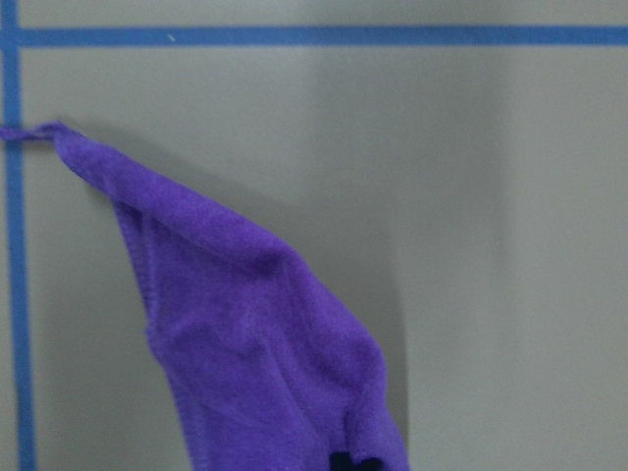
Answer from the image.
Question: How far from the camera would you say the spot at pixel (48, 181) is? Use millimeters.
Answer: About 250 mm.

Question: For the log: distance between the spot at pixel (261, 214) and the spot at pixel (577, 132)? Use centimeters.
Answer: About 17.5 cm.

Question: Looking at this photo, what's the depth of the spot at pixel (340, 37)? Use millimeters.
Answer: About 243 mm.

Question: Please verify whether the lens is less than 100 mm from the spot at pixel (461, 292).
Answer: Nope.

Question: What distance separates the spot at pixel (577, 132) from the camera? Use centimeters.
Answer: About 24.2 cm.

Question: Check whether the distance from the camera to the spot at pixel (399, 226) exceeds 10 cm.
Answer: Yep.

